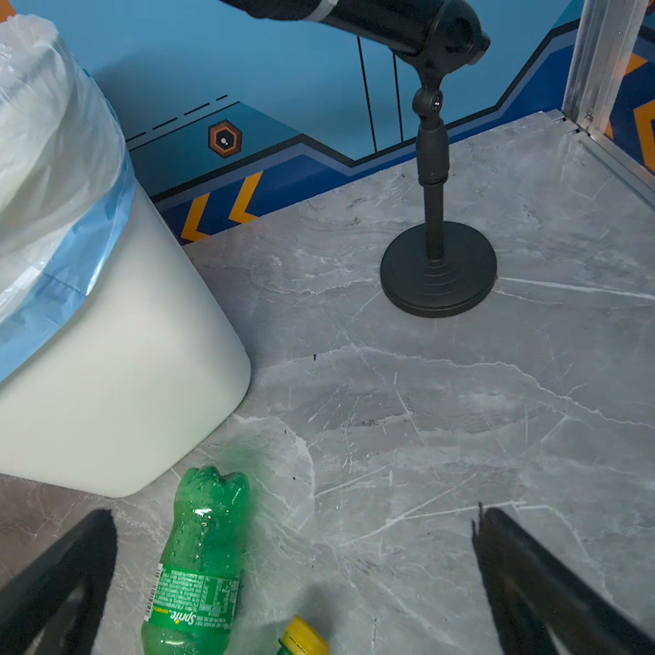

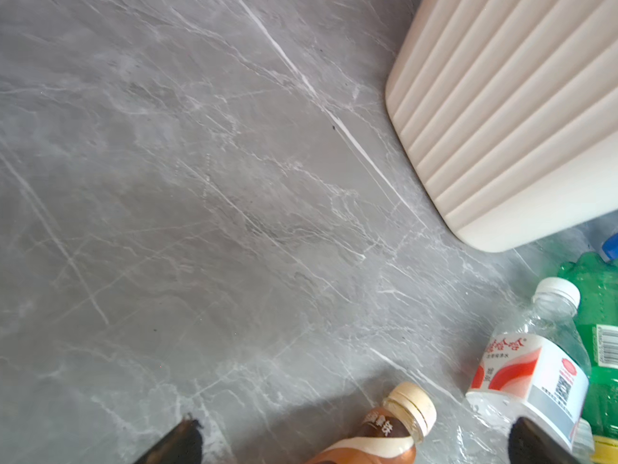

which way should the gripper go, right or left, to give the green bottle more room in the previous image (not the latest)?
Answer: Right.
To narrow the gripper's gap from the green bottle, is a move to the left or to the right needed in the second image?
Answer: Right.
